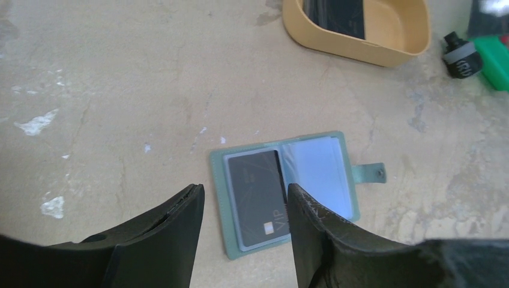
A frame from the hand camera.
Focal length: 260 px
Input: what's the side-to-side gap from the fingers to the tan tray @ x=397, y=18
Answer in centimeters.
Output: 20.1 cm to the right.
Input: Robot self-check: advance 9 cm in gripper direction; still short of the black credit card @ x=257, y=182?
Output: No.
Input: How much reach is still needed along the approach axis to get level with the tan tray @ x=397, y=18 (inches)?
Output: ~11.4 in.
